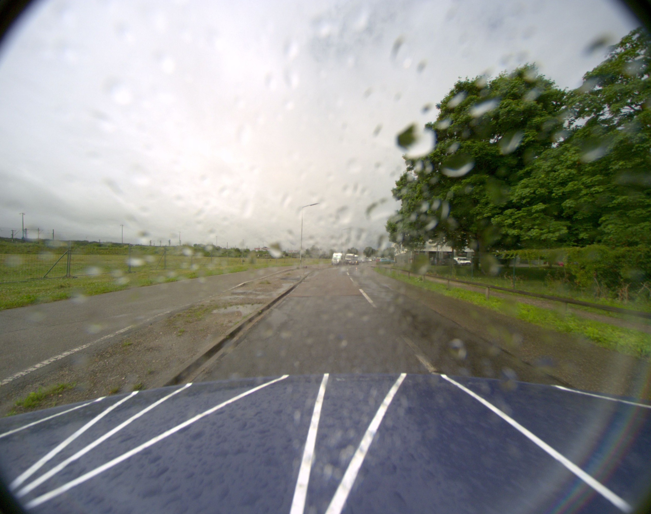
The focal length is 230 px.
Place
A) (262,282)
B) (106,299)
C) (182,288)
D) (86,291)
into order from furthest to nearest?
1. (262,282)
2. (182,288)
3. (86,291)
4. (106,299)

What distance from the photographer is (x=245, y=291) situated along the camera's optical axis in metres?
10.7

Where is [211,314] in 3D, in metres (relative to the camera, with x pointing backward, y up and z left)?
(-6.56, -1.58, 3.30)

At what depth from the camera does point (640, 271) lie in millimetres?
8377

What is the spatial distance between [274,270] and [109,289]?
1516 centimetres

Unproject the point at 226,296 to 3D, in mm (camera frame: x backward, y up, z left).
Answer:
(-9390, -1501, 4133)

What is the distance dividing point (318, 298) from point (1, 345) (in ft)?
24.4

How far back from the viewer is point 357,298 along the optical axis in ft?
29.3

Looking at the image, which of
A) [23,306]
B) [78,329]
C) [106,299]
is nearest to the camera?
[78,329]

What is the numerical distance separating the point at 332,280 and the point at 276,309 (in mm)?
9156

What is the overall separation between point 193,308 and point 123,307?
6.01ft

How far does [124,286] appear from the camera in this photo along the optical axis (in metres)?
9.85

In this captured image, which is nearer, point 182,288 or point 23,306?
point 23,306

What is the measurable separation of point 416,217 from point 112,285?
22.1 meters

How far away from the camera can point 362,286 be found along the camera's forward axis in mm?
12379

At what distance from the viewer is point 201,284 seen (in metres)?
11.8

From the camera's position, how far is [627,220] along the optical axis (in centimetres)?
872

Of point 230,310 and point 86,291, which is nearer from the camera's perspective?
point 230,310

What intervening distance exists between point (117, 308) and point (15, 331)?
1937 mm

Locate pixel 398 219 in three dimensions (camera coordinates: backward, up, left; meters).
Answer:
(-21.87, 3.86, -6.84)

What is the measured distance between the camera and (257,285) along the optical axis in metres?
12.7

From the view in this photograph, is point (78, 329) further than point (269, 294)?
No

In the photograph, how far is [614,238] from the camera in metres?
8.33
